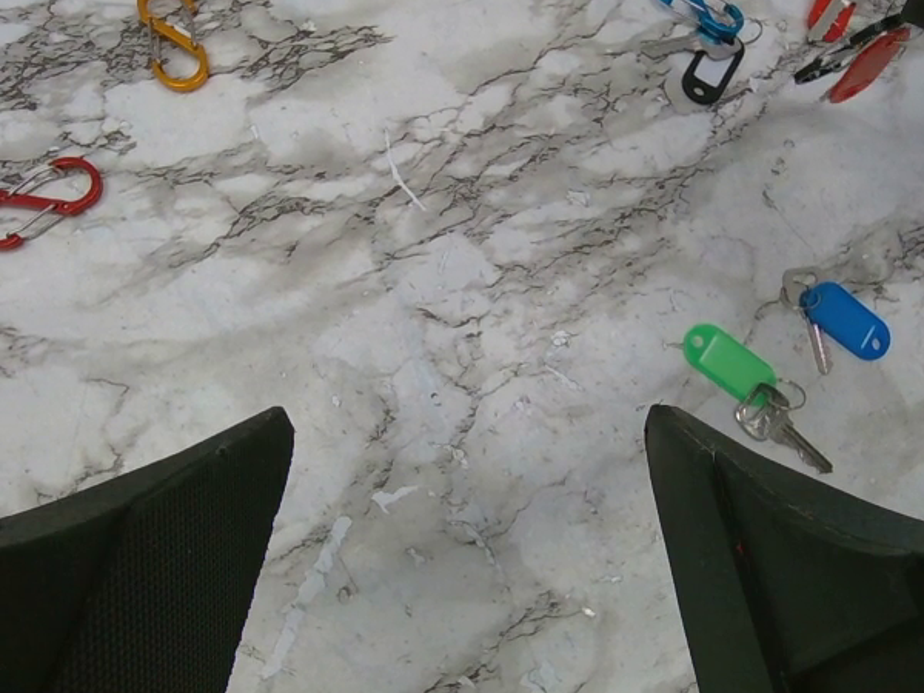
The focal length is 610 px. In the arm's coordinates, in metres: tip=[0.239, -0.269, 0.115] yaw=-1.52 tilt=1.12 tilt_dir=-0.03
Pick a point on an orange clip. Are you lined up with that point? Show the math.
Orange clip: pixel (159, 28)
Going straight down, the gripper lands at: (437, 450)
Offset right in the image ≈ -0.124 m
Offset up in the image ≈ 0.179 m
Image right, in the arm's axes = (cos(yaw), sin(yaw)) = (cos(-1.52), sin(-1.52)) = (0.051, -0.999)
Image up, in the arm's axes = (-sin(yaw), cos(yaw)) = (0.999, 0.051)
Move = offset right × image right + offset up × image up = -0.124 × (0.051, -0.999) + 0.179 × (0.999, 0.051) = (0.172, 0.133) m
Target = tip + move = (0.239, -0.269) + (0.172, 0.133) = (0.411, -0.136) m
Length of the move = √(0.172² + 0.133²) = 0.217 m
Lined up (within 0.02 m)? 0.217 ≥ 0.02, so no
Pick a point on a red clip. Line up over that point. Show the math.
Red clip: pixel (16, 197)
Going straight down, the gripper lands at: (437, 450)
Offset right in the image ≈ -0.168 m
Offset up in the image ≈ 0.096 m
Image right, in the arm's axes = (cos(yaw), sin(yaw)) = (cos(-1.52), sin(-1.52)) = (0.051, -0.999)
Image up, in the arm's axes = (-sin(yaw), cos(yaw)) = (0.999, 0.051)
Move = offset right × image right + offset up × image up = -0.168 × (0.051, -0.999) + 0.096 × (0.999, 0.051) = (0.087, 0.173) m
Target = tip + move = (0.239, -0.269) + (0.087, 0.173) = (0.326, -0.096) m
Length of the move = √(0.087² + 0.173²) = 0.194 m
Lined up already (within 0.02 m)? 0.194 ≥ 0.02, so no
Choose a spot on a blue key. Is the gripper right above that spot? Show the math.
Blue key: pixel (829, 305)
Going straight down, the gripper lands at: (437, 450)
Offset right in the image ≈ 0.186 m
Offset up in the image ≈ 0.069 m
Image right, in the arm's axes = (cos(yaw), sin(yaw)) = (cos(-1.52), sin(-1.52)) = (0.051, -0.999)
Image up, in the arm's axes = (-sin(yaw), cos(yaw)) = (0.999, 0.051)
Move = offset right × image right + offset up × image up = 0.186 × (0.051, -0.999) + 0.069 × (0.999, 0.051) = (0.078, -0.182) m
Target = tip + move = (0.239, -0.269) + (0.078, -0.182) = (0.317, -0.451) m
Length of the move = √(0.078² + (-0.182)²) = 0.198 m
Lined up (within 0.02 m)? 0.198 ≥ 0.02, so no
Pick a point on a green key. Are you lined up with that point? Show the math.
Green key: pixel (713, 351)
Going straight down, the gripper lands at: (437, 450)
Offset right in the image ≈ 0.125 m
Offset up in the image ≈ 0.045 m
Image right, in the arm's axes = (cos(yaw), sin(yaw)) = (cos(-1.52), sin(-1.52)) = (0.051, -0.999)
Image up, in the arm's axes = (-sin(yaw), cos(yaw)) = (0.999, 0.051)
Move = offset right × image right + offset up × image up = 0.125 × (0.051, -0.999) + 0.045 × (0.999, 0.051) = (0.051, -0.123) m
Target = tip + move = (0.239, -0.269) + (0.051, -0.123) = (0.290, -0.392) m
Length of the move = √(0.051² + (-0.123)²) = 0.133 m
Lined up (within 0.02 m)? 0.133 ≥ 0.02, so no
